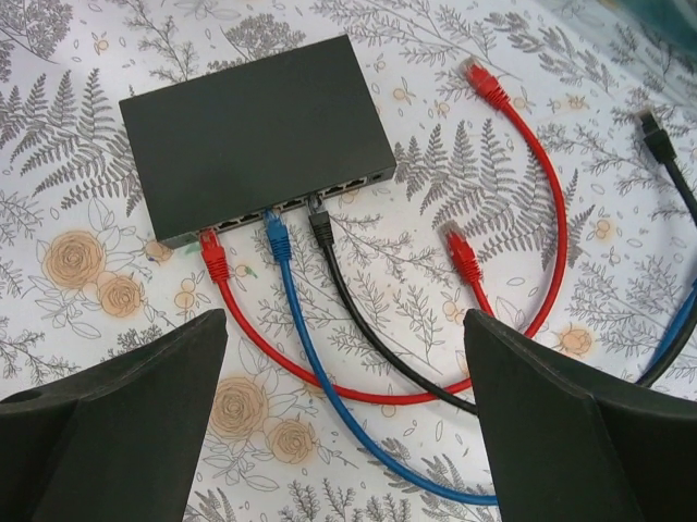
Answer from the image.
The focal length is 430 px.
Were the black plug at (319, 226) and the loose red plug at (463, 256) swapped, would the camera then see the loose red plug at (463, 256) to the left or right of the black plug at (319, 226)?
left

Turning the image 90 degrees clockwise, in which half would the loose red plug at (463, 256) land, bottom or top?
bottom

